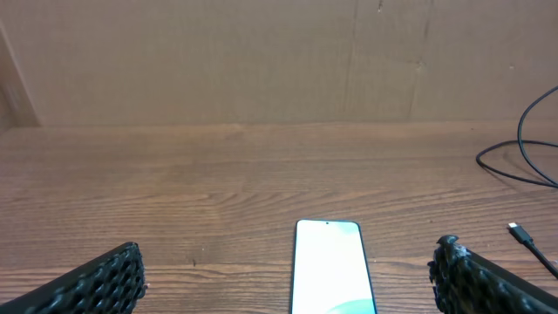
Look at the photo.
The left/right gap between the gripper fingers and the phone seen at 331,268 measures 5.2 centimetres to the right.
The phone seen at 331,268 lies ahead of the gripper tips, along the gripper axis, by 13.5 centimetres.
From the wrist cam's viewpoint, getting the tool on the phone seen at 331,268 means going down.
